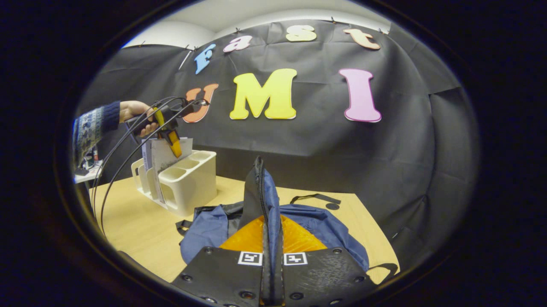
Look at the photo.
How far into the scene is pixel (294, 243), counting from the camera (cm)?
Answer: Around 8.7 centimetres
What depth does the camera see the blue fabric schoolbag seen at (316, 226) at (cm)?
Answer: Around 31.8 centimetres
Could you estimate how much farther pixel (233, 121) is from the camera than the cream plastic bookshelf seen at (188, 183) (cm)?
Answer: Around 35.8 centimetres
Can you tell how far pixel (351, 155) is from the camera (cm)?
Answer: Around 55.2 centimetres
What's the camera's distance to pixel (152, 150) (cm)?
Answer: Around 32.9 centimetres
